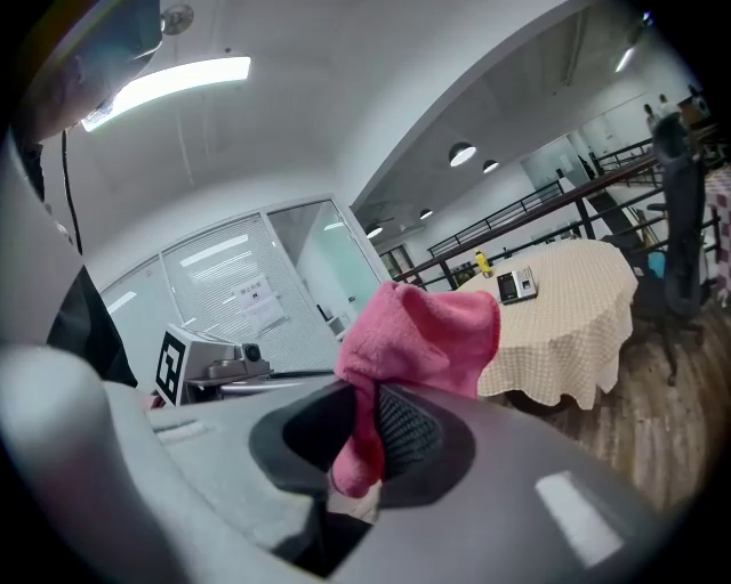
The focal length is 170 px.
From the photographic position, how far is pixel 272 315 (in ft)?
5.49

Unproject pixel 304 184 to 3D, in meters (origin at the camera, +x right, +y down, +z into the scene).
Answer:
(-0.932, -1.552, 2.255)

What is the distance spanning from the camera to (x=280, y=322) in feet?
5.57

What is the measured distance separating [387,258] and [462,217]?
4015 millimetres

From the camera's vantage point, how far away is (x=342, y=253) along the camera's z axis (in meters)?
2.89

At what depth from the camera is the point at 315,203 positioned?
2320mm

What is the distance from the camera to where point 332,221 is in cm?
265.2

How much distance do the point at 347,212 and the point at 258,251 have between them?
1.43 metres

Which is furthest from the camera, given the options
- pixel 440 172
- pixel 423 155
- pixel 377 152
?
pixel 440 172

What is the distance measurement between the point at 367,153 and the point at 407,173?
412.0 centimetres

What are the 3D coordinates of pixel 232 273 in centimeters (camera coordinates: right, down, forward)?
(-142.9, -16.0, 155.5)

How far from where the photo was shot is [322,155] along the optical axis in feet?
8.29

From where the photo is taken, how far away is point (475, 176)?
5.65 metres

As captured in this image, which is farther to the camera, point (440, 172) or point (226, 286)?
point (440, 172)

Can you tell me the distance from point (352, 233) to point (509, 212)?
7.18 m

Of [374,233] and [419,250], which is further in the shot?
[419,250]

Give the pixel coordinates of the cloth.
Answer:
(417, 331)

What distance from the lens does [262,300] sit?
1654mm
